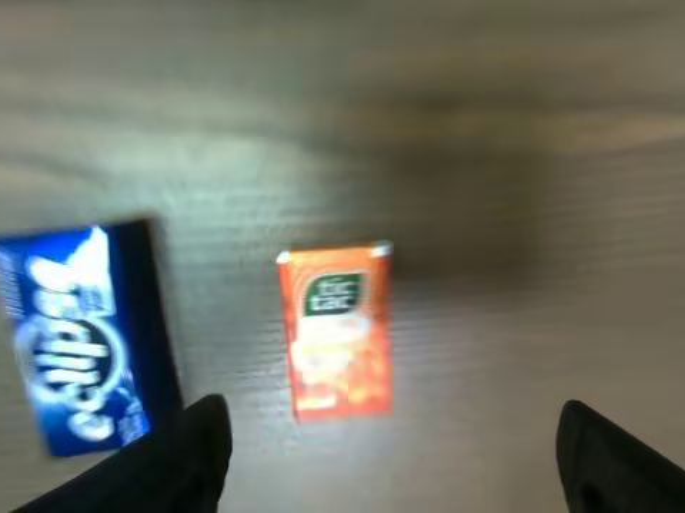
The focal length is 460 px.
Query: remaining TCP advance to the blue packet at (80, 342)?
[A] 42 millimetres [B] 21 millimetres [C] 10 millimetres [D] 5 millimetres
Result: [A]
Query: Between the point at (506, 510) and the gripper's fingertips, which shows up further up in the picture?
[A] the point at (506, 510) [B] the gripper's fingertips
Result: [B]
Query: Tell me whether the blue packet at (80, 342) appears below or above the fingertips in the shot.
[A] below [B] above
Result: [B]
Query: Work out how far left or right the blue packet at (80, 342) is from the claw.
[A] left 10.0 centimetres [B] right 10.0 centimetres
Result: [A]
